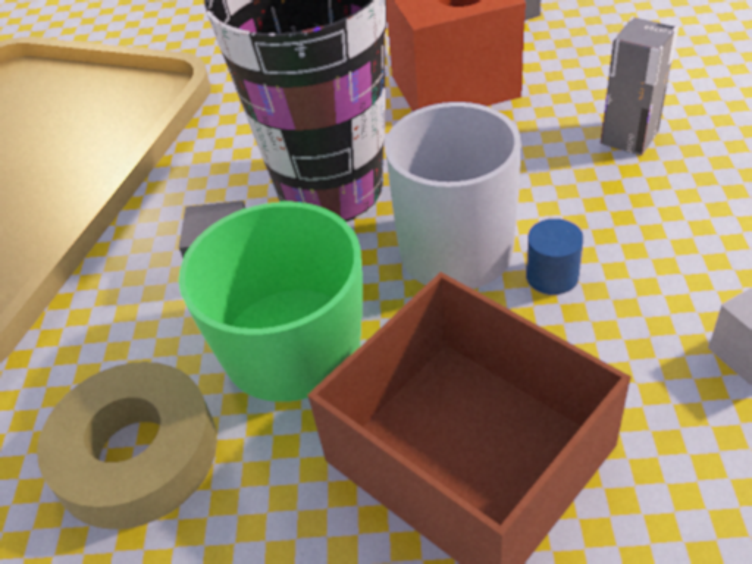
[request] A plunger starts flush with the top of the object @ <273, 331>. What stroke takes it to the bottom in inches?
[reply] about 2.0 inches
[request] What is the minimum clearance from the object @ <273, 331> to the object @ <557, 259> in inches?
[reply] about 3.2 inches
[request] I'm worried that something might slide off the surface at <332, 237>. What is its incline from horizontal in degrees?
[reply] about 85°
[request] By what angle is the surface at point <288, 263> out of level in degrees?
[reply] about 83°
